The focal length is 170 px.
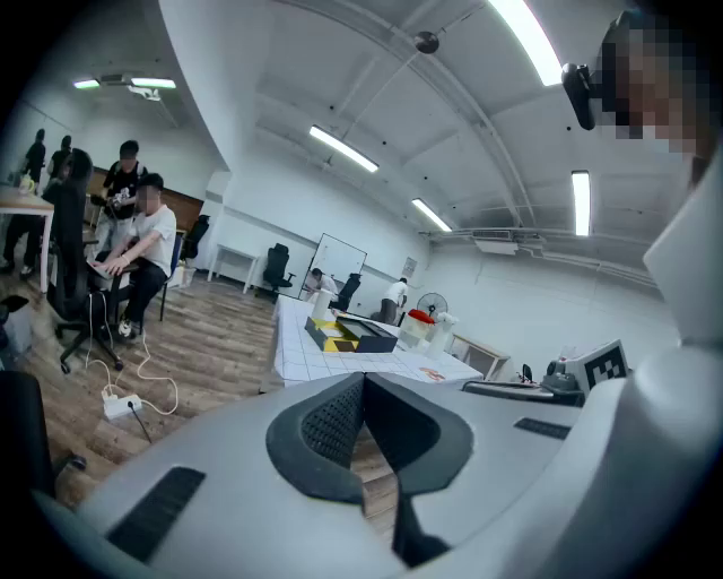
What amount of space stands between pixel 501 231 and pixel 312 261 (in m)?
4.18

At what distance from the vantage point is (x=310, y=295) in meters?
3.22

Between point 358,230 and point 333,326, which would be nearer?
point 333,326

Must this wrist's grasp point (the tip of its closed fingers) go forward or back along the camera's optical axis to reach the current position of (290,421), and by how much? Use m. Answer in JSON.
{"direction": "back", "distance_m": 0.058}

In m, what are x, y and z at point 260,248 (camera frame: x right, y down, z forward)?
(-2.201, -0.874, 3.301)

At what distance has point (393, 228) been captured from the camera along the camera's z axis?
4608mm

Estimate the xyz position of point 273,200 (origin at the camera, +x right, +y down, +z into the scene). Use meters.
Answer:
(-1.898, -1.885, 3.174)

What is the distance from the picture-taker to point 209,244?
8.817 feet

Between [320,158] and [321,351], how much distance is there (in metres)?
3.96

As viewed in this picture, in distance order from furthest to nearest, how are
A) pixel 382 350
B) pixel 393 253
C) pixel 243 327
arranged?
pixel 393 253 → pixel 243 327 → pixel 382 350

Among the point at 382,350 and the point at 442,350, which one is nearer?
the point at 382,350

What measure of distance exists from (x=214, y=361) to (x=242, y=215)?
314.2 cm

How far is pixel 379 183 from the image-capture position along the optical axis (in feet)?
12.03

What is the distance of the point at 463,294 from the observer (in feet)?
13.42

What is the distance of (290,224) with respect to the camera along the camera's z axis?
3.45 m

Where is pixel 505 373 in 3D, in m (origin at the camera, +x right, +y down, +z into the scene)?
(2.871, 1.713, 2.634)

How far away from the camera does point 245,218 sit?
9.948ft

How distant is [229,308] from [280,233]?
6.586ft

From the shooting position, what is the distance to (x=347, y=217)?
156.14 inches

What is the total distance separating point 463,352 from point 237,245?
5285 millimetres

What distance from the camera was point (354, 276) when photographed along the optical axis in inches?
151.09

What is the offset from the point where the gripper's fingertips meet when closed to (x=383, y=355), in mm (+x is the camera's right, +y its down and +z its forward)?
(87, 253, 639)

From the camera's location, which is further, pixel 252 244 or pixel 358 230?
pixel 358 230

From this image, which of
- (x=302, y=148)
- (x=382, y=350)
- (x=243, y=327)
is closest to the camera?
(x=382, y=350)

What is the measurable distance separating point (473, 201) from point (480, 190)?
40.0cm

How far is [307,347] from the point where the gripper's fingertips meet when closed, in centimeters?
51.1

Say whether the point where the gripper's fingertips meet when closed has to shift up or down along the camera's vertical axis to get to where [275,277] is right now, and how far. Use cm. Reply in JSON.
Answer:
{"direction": "up", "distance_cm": 28.2}
